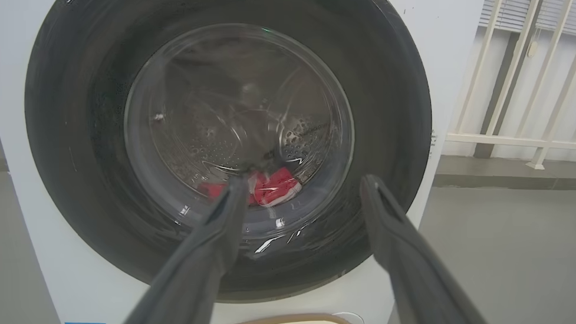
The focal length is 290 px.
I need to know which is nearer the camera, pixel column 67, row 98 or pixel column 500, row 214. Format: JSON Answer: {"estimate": "pixel column 67, row 98"}
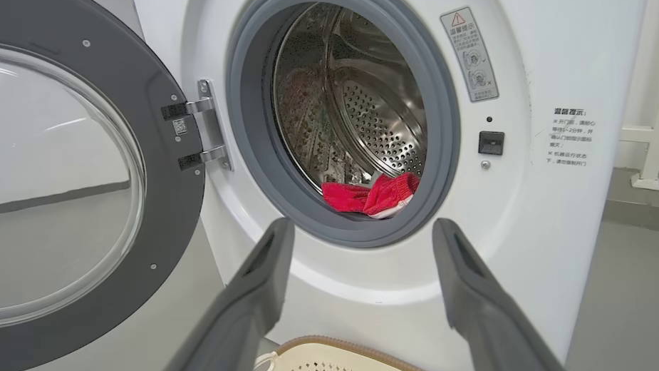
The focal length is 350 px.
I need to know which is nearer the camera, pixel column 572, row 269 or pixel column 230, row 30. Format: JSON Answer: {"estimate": "pixel column 572, row 269"}
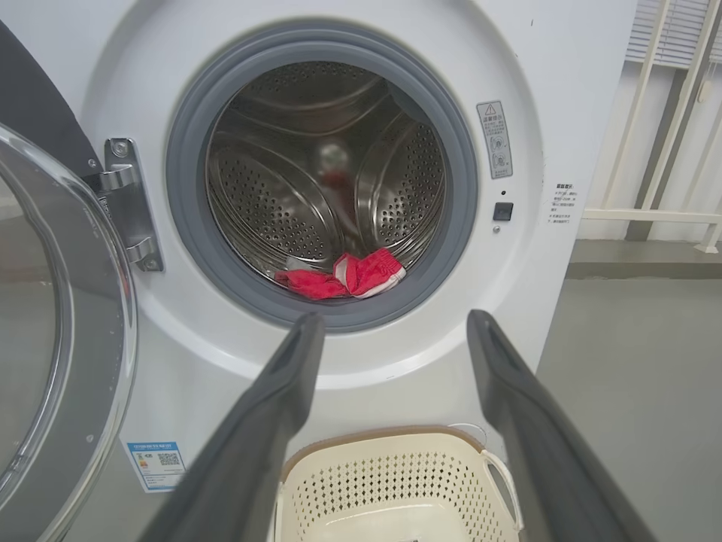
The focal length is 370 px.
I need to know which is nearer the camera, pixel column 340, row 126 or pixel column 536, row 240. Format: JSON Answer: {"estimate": "pixel column 536, row 240"}
